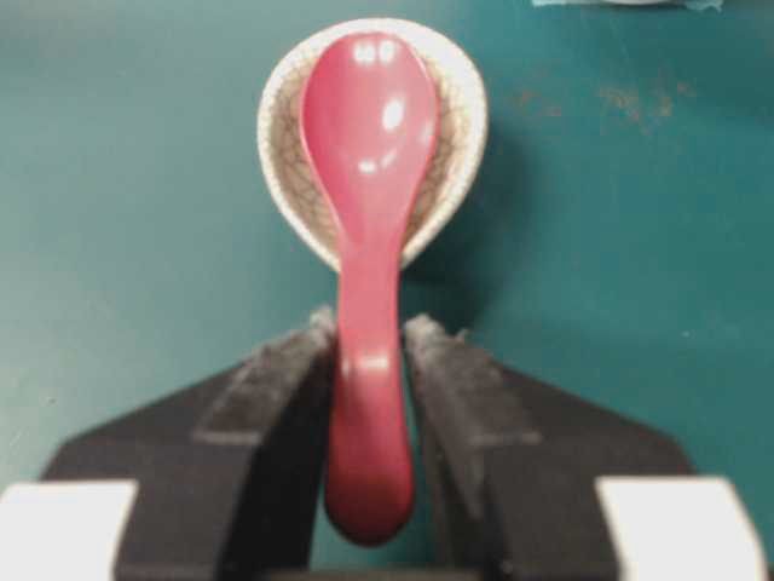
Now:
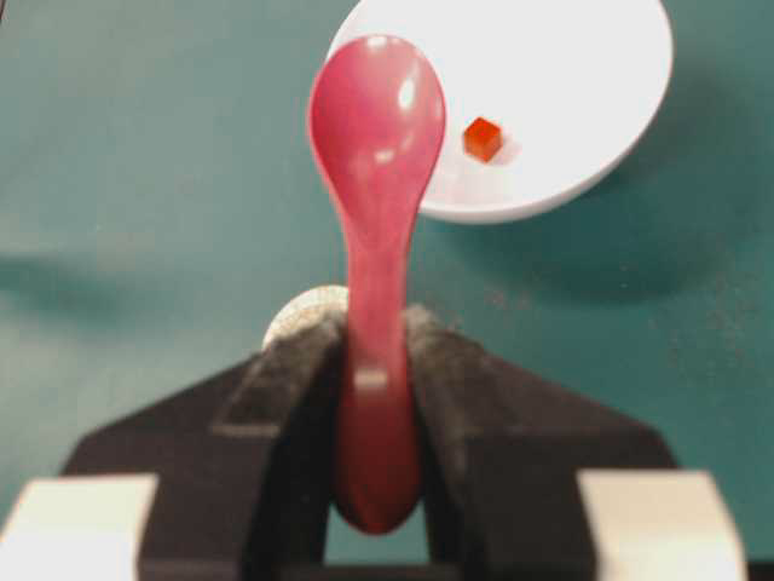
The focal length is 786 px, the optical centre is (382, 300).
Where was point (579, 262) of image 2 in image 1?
[746, 65]
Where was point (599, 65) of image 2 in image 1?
out of view
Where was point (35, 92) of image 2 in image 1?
out of view
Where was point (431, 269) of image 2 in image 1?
[529, 52]
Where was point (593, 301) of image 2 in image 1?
[767, 112]
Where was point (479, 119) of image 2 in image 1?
out of view
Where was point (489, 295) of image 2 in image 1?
[613, 90]
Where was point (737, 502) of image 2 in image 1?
out of view
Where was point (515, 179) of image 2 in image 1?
out of view
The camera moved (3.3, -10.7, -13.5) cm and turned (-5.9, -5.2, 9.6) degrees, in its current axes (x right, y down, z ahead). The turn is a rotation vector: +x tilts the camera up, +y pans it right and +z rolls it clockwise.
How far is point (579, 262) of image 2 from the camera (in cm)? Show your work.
Match in image 1: (746, 65)
Lens distortion: small
Corrected for the turn = (746, 65) rotated by (5.9, 5.2, -9.6) degrees = (798, -110)
Disparity in y = -110 - 262 = -372 px
Pixels from centre = -110 - 300 = -410 px
Depth = (focal length * move down - pixels from centre * move ahead) / disparity = (786 * (-10.7) - (-410) * (-13.5)) / (-372) = (-8410.2 - 5535) / (-372) = -13945.2 / (-372) = 37.5 cm
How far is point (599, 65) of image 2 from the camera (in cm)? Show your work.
Match in image 1: out of view, so can't triangulate
Estimated depth: about 37.9 cm
